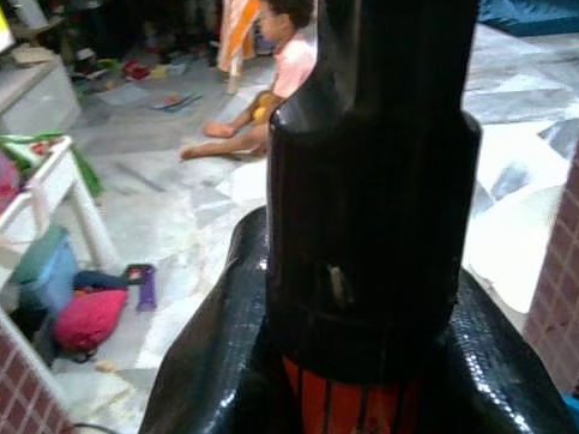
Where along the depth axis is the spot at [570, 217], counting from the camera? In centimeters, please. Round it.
65 centimetres.
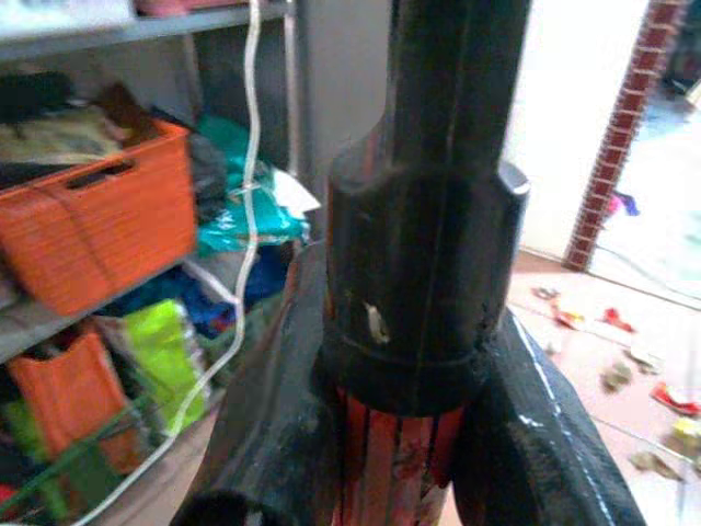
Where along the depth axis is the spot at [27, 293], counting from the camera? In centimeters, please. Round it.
69 centimetres.
